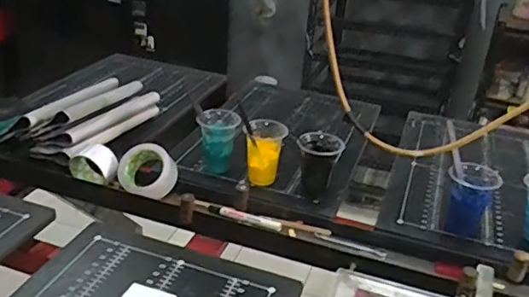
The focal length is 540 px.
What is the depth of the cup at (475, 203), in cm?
101.6
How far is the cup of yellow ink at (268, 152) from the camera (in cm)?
112.9
